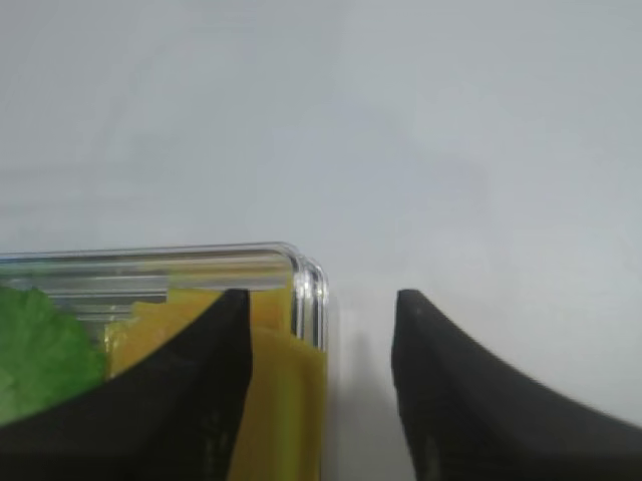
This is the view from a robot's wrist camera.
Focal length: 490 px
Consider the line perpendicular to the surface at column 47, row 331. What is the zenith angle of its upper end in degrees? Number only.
6
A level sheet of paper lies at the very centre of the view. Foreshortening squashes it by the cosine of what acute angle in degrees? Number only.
18
